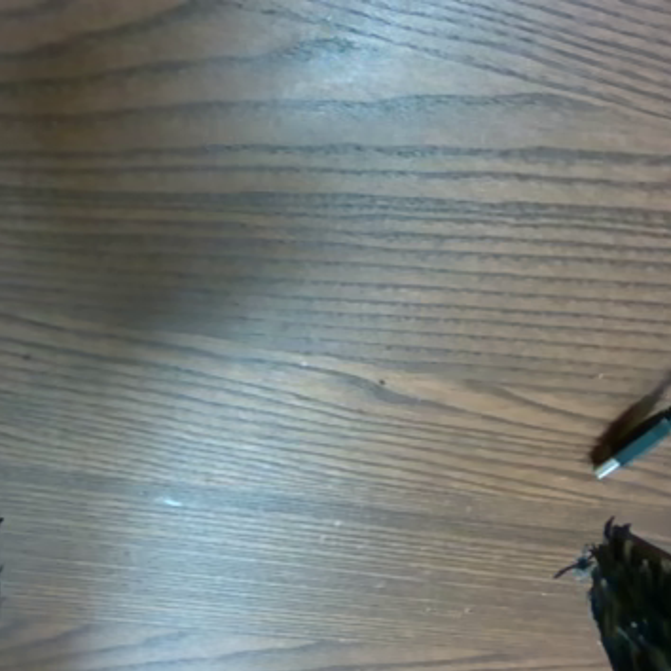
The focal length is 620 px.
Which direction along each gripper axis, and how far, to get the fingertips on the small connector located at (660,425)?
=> 169 millimetres right, 89 millimetres down, 170 millimetres forward
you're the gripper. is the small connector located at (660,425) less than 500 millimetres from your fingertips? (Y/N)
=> Y
